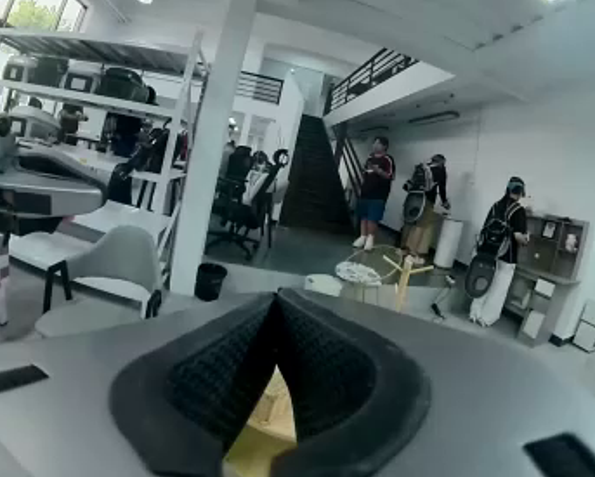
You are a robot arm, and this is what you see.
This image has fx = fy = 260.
Between point x=502, y=21 and point x=436, y=56, the one more in the foreground is point x=502, y=21.
Comparing point x=439, y=124 with point x=403, y=68, the object at greater depth is point x=439, y=124.
In this photo, of point x=224, y=37 and point x=73, y=276, the more distant one is point x=224, y=37.
From where the picture was taken, point x=377, y=103 is about 13.4 feet away.
Taking depth into account, point x=224, y=37 and point x=436, y=56 are 6.7 feet apart.
